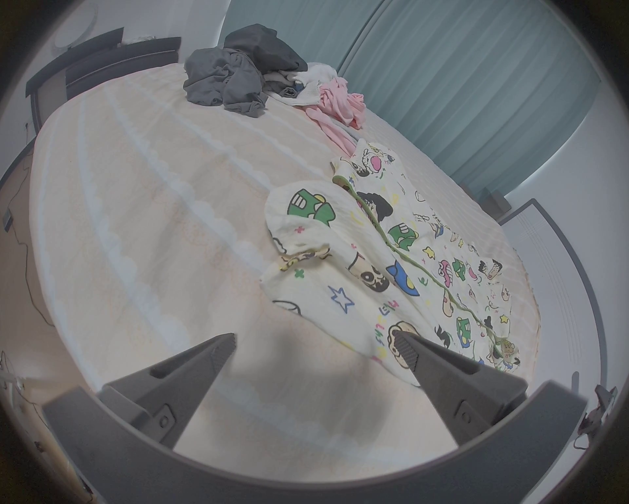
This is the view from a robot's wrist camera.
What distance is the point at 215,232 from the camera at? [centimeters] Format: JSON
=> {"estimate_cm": 12.5}
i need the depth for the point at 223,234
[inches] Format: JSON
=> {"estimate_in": 5.0}
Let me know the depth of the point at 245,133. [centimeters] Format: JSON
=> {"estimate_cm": 20.8}
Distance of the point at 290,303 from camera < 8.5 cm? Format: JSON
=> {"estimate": false}
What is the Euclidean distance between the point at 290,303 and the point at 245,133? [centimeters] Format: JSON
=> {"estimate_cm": 24.5}
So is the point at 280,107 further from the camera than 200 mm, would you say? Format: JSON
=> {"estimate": true}
